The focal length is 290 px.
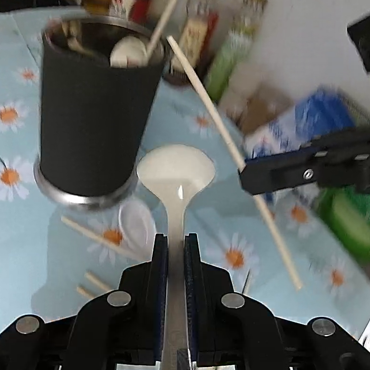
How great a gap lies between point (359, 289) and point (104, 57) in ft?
1.416

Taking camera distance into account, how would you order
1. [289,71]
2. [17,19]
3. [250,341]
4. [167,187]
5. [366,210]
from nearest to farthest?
1. [250,341]
2. [167,187]
3. [366,210]
4. [289,71]
5. [17,19]

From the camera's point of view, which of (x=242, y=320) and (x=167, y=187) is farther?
(x=167, y=187)

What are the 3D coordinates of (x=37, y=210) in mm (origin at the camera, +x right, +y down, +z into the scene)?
(-149, 28, 273)

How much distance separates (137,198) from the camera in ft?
1.070

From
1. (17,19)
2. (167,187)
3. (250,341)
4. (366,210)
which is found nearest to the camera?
(250,341)

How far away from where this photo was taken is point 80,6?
63.8 cm

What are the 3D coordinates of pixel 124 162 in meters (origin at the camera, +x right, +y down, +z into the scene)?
(-0.059, -0.022, 0.281)

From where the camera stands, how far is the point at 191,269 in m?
0.098

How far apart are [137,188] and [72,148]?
111 mm

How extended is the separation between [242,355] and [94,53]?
0.276 metres

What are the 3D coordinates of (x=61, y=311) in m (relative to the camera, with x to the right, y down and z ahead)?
(-0.105, 0.110, 0.222)

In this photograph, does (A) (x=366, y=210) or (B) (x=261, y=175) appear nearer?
(B) (x=261, y=175)

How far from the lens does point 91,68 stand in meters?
0.180

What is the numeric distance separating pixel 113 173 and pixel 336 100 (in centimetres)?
32.0

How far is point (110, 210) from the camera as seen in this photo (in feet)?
0.996

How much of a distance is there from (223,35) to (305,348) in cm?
49.1

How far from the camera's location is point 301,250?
356 millimetres

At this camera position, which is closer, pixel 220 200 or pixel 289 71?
pixel 220 200

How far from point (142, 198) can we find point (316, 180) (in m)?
0.213

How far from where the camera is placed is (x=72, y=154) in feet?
0.797

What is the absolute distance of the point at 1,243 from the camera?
0.777 feet

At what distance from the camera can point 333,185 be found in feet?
0.480
